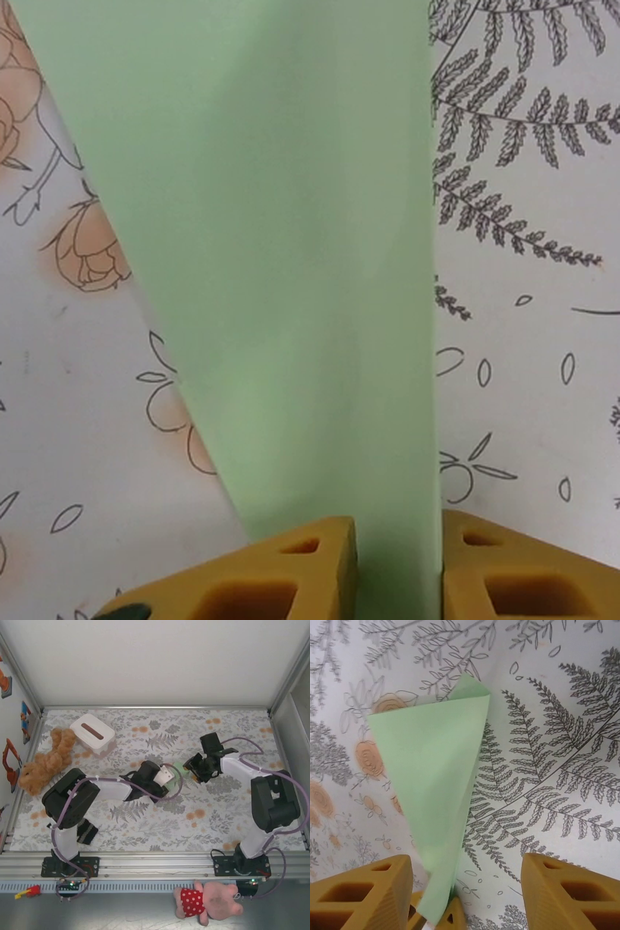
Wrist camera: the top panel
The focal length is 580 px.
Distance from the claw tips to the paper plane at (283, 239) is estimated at 57 millimeters.
